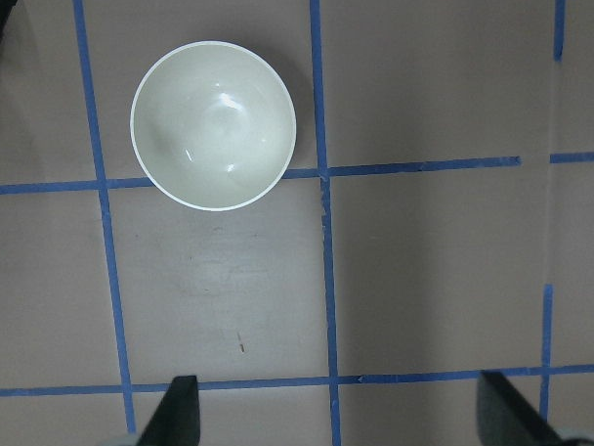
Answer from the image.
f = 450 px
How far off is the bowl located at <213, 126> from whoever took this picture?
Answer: I'd say 47.5 cm.
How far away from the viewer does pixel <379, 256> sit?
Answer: It's about 49.8 cm away.
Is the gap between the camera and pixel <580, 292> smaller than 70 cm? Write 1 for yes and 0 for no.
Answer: 1
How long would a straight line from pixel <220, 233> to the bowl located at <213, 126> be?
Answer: Around 11.5 cm.
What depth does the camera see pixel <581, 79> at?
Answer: Roughly 45.9 cm from the viewpoint.
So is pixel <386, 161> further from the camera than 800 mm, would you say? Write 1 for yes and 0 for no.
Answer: 0
